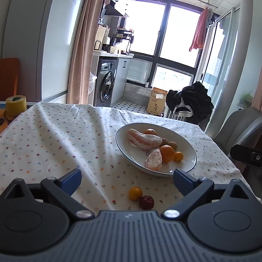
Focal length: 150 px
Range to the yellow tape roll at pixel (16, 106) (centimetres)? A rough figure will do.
The depth is 39 centimetres.
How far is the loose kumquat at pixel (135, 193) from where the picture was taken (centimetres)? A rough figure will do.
Estimated at 25 centimetres.
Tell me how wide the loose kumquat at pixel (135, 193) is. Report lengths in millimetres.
Probably around 24 millimetres.
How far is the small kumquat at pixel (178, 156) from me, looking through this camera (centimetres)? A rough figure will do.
Its depth is about 36 centimetres.
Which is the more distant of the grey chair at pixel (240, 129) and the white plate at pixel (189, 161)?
It would be the grey chair.
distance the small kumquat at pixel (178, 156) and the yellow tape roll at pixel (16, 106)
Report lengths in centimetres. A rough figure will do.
Just about 52 centimetres.
